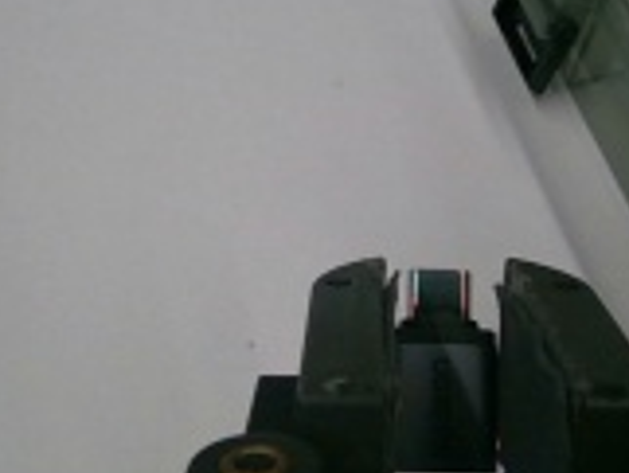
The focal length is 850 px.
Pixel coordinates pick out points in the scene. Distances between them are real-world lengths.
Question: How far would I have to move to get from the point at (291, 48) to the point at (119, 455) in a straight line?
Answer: 0.112 meters

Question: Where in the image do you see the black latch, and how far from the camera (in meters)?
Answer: (533, 17), 0.199 meters

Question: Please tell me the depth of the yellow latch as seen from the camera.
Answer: yellow latch not visible

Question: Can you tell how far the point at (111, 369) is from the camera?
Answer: 0.188 meters

